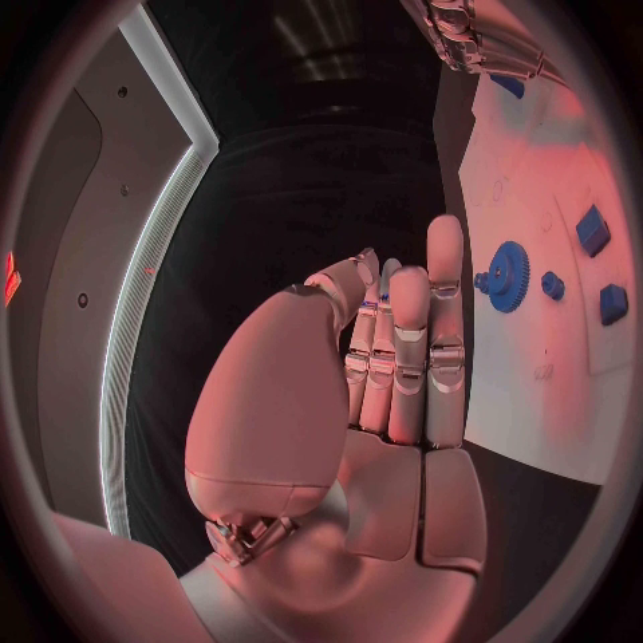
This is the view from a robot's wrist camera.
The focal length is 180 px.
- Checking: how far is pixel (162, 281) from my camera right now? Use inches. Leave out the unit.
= 36.6
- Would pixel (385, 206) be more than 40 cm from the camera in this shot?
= yes
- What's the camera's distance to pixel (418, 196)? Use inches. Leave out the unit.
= 23.9
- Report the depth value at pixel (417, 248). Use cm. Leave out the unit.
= 57.2
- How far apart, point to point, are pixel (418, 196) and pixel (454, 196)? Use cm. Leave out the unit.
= 41.4
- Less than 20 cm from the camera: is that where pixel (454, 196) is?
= no
